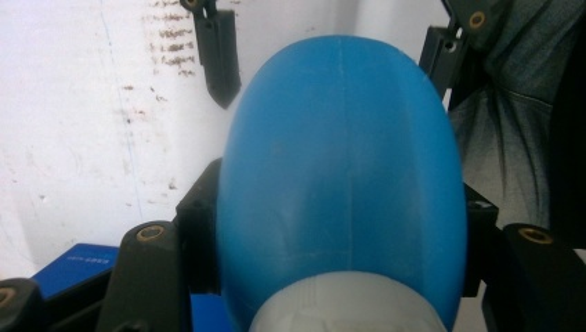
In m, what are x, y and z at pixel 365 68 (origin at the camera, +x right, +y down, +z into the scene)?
(0.019, -0.025, 0.077)

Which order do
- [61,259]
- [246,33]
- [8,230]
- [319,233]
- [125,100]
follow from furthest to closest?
[8,230]
[61,259]
[125,100]
[246,33]
[319,233]

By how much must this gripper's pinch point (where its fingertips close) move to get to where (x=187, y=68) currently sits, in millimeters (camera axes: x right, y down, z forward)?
(-103, -94, 151)

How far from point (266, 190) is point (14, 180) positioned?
39.2 centimetres

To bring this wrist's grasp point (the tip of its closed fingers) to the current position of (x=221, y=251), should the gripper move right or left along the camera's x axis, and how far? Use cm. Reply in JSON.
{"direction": "left", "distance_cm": 2.7}

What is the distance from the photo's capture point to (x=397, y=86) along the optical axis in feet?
0.248

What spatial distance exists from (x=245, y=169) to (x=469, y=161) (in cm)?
42.1

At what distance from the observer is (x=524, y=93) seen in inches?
14.50

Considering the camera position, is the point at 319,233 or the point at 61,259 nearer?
the point at 319,233

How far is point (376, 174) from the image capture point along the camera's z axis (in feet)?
0.223

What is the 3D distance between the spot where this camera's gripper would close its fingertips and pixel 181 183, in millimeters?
230

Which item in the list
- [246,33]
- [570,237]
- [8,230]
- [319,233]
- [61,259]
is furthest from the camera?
[570,237]

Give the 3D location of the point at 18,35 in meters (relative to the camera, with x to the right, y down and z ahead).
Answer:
(-0.246, -0.117, 0.267)

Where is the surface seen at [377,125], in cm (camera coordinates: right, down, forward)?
(2.0, -1.0, 7.1)

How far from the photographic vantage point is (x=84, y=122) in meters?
0.292

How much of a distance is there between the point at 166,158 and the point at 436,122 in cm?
27.6

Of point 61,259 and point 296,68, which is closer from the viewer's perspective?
point 296,68

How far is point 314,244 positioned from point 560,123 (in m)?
0.408

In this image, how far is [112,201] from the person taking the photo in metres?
0.322

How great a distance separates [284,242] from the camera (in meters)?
0.066

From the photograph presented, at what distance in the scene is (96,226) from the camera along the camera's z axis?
1.105 ft

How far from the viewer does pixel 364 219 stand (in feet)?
0.217

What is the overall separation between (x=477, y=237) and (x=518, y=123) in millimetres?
391

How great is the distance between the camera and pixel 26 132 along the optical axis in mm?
302

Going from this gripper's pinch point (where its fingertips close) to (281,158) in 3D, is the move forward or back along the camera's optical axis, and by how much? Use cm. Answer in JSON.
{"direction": "back", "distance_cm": 4.3}

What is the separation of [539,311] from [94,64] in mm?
334
